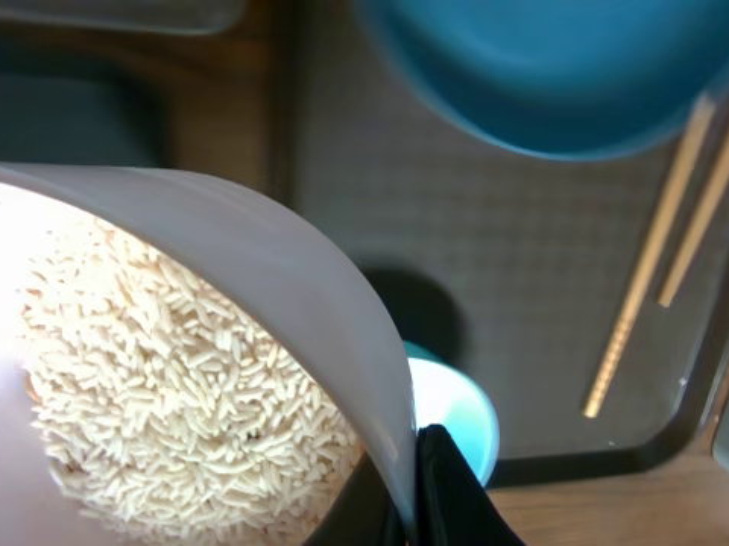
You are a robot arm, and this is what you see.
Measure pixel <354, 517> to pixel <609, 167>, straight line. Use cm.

Looks like 26.3 cm.

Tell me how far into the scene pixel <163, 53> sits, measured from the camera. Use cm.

Maybe 21.6 cm.

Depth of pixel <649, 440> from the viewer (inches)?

The depth is 13.3 in.

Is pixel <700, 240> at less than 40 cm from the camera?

yes

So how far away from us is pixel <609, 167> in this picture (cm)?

It's about 26.6 cm away.

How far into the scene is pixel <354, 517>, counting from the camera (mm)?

Close to 61 mm.

